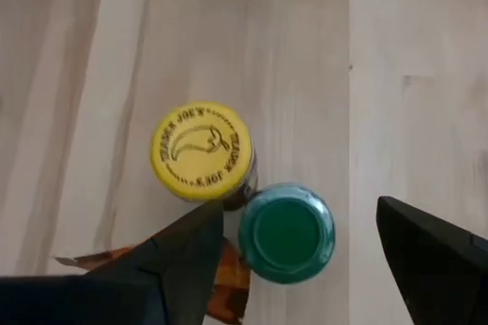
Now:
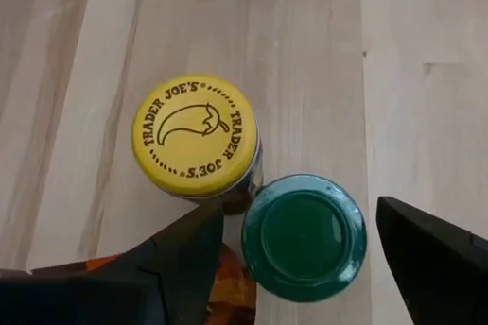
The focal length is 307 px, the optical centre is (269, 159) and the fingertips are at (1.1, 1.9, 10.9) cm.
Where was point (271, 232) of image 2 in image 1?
[262, 231]
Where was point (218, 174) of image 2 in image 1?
[220, 183]
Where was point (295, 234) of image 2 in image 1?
[280, 232]
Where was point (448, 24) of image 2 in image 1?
[427, 39]
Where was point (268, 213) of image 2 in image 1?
[259, 216]
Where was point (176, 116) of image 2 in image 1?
[186, 137]
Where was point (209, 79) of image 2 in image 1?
[212, 105]
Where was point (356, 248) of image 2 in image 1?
[326, 244]
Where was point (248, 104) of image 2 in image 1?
[244, 125]
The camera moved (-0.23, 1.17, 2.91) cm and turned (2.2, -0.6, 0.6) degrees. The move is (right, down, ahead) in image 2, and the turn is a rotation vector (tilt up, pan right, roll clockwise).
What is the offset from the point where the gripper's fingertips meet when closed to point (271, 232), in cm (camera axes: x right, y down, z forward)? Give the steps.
In image 1: (262, 231)
Lens distortion: small, but there's too little parallax to triangulate reliably
Estimated depth ≈ 10.7 cm
Right of the camera = (x − centre x) × depth ÷ focal length = (271 − 269) × 10.7 ÷ 307 = 0.1 cm
Down from the camera = (y − centre y) × depth ÷ focal length = (232 − 159) × 10.7 ÷ 307 = 2.5 cm
Offset = (right, down, depth) − fingertips = (0.1, 2.5, 10.7) − (1.1, 1.9, 10.9) = (-1.0, 0.6, -0.2) cm
Between the fingers? yes
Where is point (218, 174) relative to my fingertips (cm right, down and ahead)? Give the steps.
In image 1: (220, 183)
Lens distortion: small
Without the rotation = (220, 183) rotated by (-2.2, 0.6, -0.6) degrees = (223, 195)
Disparity in y = 195 − 174 = 21 px
Pixels from centre = 195 − 159 = 36 px
Depth = (focal length × move down − pixels from centre × move ahead) ÷ disparity = (307 × 1.17 − 36 × 2.91) ÷ 21 = (359.19 − 104.76) ÷ 21 = 254.43 ÷ 21 = 12.1 cm
Right of the camera = (x − centre x) × depth ÷ focal length = (218 − 269) × 12.1 ÷ 307 = -2.0 cm
Down from the camera = (y − centre y) × depth ÷ focal length = (174 − 159) × 12.1 ÷ 307 = 0.6 cm
Offset = (right, down, depth) − fingertips = (-2.0, 0.6, 12.1) − (1.1, 1.9, 10.9) = (-3.1, -1.3, 1.2) cm
Between the fingers? no
